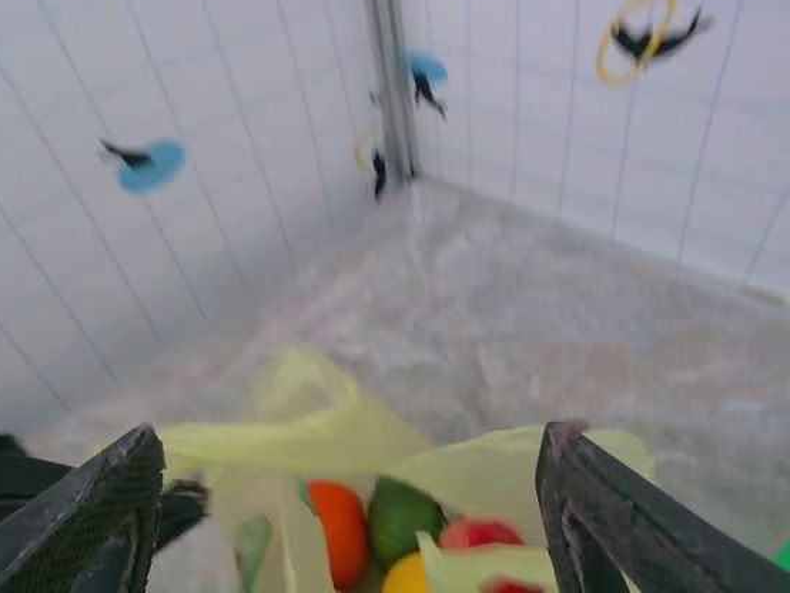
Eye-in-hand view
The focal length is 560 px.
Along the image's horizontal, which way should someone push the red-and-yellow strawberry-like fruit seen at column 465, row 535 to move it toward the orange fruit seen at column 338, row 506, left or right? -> left
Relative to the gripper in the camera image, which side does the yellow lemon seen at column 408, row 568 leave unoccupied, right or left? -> left
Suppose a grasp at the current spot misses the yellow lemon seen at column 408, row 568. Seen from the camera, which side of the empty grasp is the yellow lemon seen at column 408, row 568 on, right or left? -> right
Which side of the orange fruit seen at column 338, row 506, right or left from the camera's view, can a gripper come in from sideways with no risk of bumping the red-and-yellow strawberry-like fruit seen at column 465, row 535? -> left
